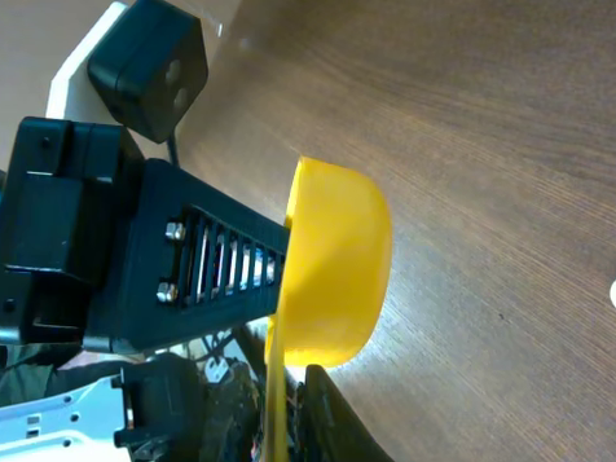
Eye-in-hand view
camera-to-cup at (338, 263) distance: 11.8 centimeters
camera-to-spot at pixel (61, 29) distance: 65.1 centimeters
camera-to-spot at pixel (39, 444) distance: 29.7 centimeters
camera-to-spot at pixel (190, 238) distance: 14.5 centimeters
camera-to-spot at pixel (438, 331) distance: 35.0 centimeters
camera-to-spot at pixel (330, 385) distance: 8.1 centimeters
